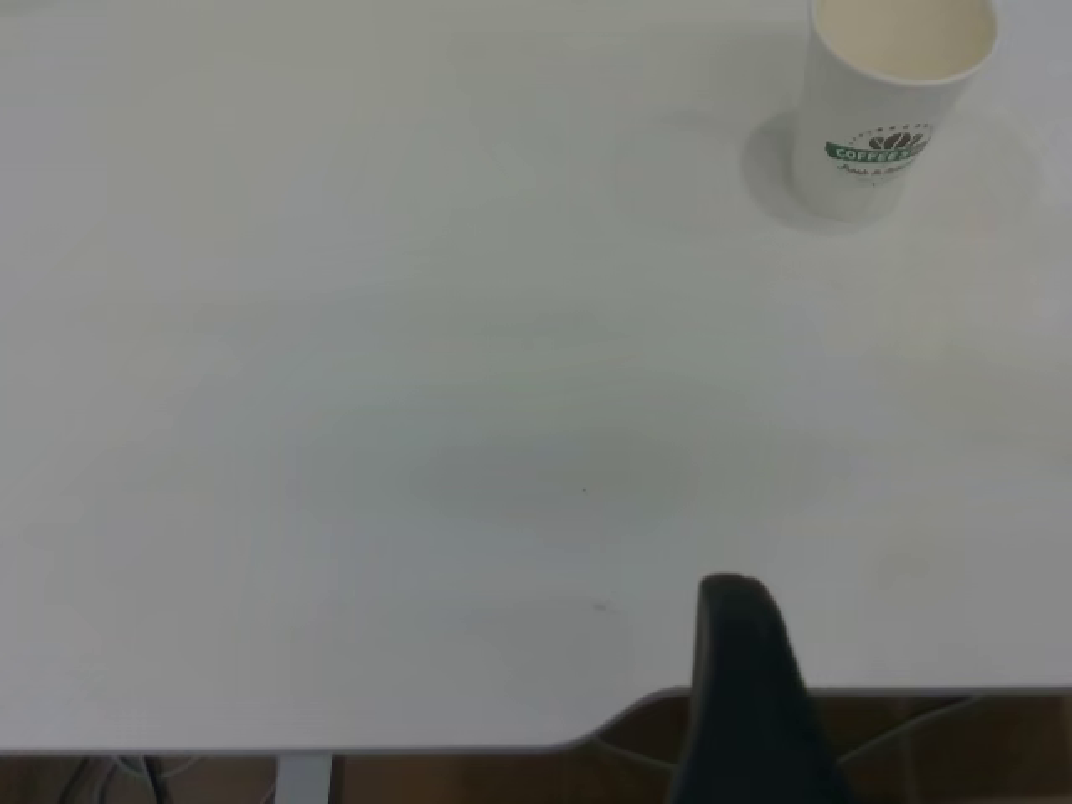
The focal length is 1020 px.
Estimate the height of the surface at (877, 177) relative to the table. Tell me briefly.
Its height is 42 mm.
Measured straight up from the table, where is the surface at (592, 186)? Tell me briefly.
Its height is 0 mm.
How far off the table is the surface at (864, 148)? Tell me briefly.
Its height is 68 mm.
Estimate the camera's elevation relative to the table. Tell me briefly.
It's 477 mm up.
